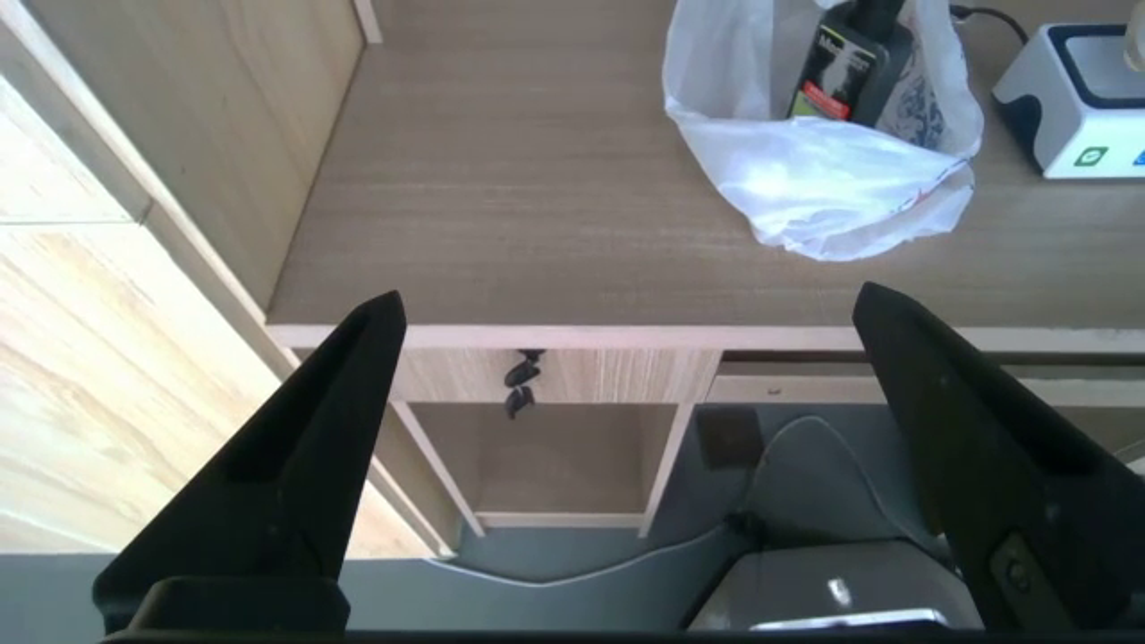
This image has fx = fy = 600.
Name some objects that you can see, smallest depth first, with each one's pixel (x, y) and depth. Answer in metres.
- white plastic bag: [816, 188]; 0.379 m
- black bottle: [859, 49]; 0.403 m

